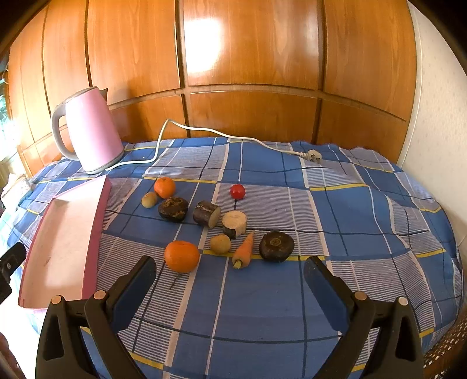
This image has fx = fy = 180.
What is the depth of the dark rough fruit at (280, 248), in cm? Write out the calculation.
Physical span ~ 4.2 cm
Opposite edges: (260, 241), (292, 252)
Span in the image = sqrt((292 - 260)**2 + (252 - 241)**2) = 34 px
Depth = focal length * physical span / span in the image = 180 * 4.2 / 34 = 22.2 cm
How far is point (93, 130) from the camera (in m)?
0.348
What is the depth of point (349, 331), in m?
0.041
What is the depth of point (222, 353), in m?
0.129
